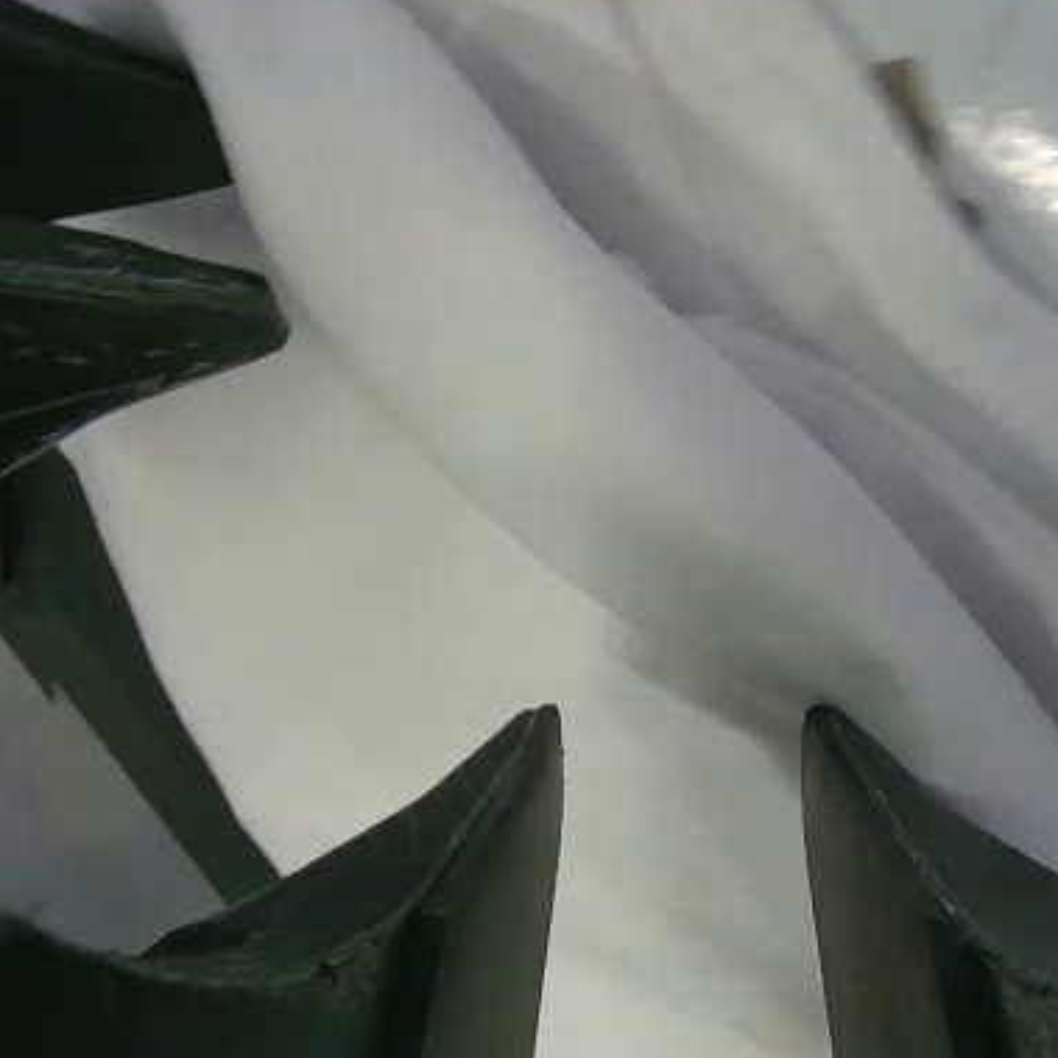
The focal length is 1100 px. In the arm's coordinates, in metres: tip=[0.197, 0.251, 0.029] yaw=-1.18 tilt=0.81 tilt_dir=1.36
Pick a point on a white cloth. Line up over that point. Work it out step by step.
White cloth: pixel (743, 478)
Spot straight below the gripper: (746, 696)
Error right in the picture: about 0.007 m
Error up in the picture: about 0.037 m
Picture right, in the arm's axes = (cos(yaw), sin(yaw)) = (cos(-1.18), sin(-1.18)) = (0.381, -0.925)
Picture up, in the arm's axes = (-sin(yaw), cos(yaw)) = (0.925, 0.381)
Move = error right * picture right + error up * picture up = 0.007 * (0.381, -0.925) + 0.037 * (0.925, 0.381) = (0.037, 0.008) m
Goal = tip + move = (0.197, 0.251) + (0.037, 0.008) = (0.234, 0.259) m
Distance to move = sqrt(0.037^2 + 0.008^2) = 0.038 m
Lined up already (within 0.02 m)? 0.038 >= 0.02, so no
